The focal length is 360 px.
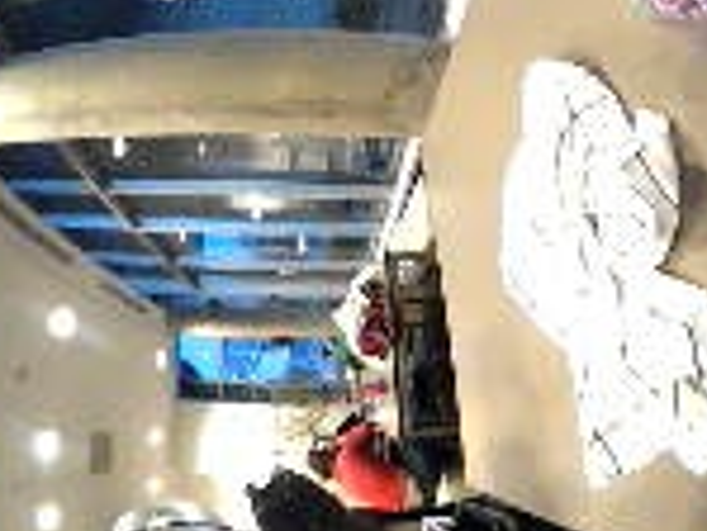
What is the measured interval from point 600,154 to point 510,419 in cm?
44.5

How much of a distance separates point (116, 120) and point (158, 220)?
250.7 cm

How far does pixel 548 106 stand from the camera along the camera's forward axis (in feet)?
1.07

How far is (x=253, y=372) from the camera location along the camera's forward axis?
6896 mm

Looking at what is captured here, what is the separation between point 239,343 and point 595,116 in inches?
289.85

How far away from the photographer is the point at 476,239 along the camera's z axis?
69.6 cm

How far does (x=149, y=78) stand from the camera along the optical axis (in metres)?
1.52

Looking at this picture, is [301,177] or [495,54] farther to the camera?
[301,177]

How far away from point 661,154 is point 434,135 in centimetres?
78.4

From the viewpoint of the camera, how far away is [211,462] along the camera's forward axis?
234.85 inches

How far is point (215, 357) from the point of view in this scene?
6905 mm

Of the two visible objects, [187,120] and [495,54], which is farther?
[187,120]

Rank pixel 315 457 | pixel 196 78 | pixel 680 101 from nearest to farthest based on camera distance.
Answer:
pixel 680 101 → pixel 196 78 → pixel 315 457

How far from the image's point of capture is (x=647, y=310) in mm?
249

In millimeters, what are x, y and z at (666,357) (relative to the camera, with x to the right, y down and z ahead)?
(224, 78, 205)

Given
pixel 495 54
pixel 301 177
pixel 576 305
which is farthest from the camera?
pixel 301 177

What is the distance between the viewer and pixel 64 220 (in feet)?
12.50

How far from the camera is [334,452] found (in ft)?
7.02

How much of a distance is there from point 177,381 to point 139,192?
462.9cm

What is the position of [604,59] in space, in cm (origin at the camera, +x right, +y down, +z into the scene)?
(26.9, -21.1, 28.6)

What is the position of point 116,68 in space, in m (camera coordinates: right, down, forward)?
(-1.256, -0.953, 1.480)

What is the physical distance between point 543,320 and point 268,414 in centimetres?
692.3

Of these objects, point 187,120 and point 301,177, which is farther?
point 301,177
